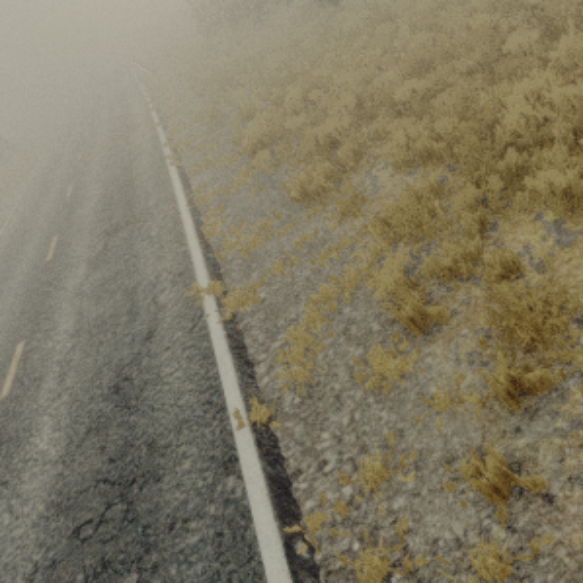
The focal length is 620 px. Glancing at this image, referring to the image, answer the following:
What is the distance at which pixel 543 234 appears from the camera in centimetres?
561

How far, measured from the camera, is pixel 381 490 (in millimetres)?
4762

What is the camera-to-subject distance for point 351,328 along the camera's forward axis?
6399 millimetres

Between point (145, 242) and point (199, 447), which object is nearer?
point (199, 447)

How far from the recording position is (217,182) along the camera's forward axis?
42.3 ft

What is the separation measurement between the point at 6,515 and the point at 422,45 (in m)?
9.52

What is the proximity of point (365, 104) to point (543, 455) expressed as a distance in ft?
24.5

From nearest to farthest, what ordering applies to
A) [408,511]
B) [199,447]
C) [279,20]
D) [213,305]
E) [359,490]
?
[408,511] → [359,490] → [199,447] → [213,305] → [279,20]

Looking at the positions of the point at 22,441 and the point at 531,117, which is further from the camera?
the point at 22,441

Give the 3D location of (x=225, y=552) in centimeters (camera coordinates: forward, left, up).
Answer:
(506, 48, -194)

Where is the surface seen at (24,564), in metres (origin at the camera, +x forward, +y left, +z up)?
(6.51, 2.50, -2.53)

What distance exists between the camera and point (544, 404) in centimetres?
436

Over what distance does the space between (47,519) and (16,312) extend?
7707 millimetres

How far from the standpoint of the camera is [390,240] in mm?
6940

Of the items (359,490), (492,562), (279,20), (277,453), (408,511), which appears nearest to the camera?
(492,562)

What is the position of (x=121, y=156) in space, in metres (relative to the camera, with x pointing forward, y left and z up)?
(20.56, 5.52, 4.52)

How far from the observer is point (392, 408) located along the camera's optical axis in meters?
5.26

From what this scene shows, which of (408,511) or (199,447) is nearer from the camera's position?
(408,511)

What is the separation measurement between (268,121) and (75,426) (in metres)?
7.80

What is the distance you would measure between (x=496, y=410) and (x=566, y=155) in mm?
2861

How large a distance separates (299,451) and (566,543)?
2.42 metres

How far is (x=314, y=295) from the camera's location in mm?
7194
